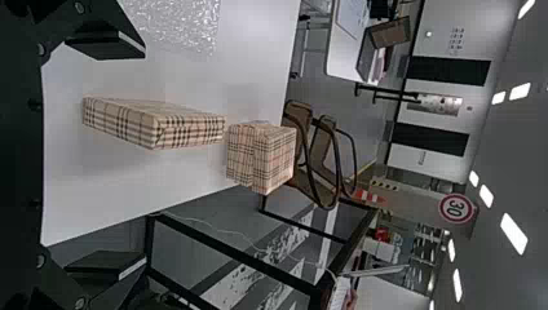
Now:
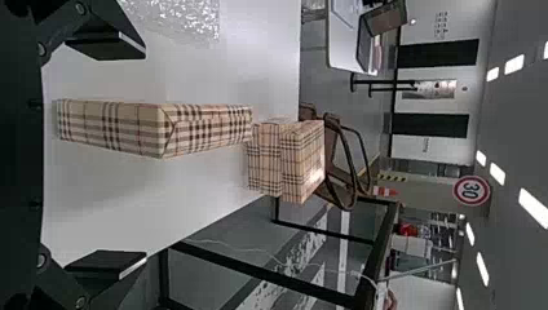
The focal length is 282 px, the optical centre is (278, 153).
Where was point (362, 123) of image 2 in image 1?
[361, 128]
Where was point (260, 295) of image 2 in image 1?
[237, 277]
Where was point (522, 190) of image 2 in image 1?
[506, 215]
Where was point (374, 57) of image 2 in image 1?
[375, 68]
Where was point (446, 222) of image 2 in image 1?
[431, 236]
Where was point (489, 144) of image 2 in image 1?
[484, 166]
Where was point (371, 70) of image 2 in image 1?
[371, 80]
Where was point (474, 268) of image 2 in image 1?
[450, 283]
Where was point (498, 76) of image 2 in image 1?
[503, 101]
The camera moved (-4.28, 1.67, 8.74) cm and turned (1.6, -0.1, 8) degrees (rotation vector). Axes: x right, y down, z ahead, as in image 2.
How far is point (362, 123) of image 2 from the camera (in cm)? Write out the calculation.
In image 1: (361, 128)
Lens distortion: small
With the camera's turn undone = (361, 128) rotated by (-1.6, 0.1, -8) degrees = (358, 125)
Disparity in x = 358 - 362 = -4 px, too small to triangulate
Depth ≈ 558.4 cm
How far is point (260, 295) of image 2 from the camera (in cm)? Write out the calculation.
In image 1: (237, 277)
Lens distortion: small
With the camera's turn undone = (237, 277) rotated by (-1.6, 0.1, -8) degrees = (255, 291)
Disparity in x = 255 - 260 = -5 px, too small to triangulate
Depth ≈ 224.6 cm
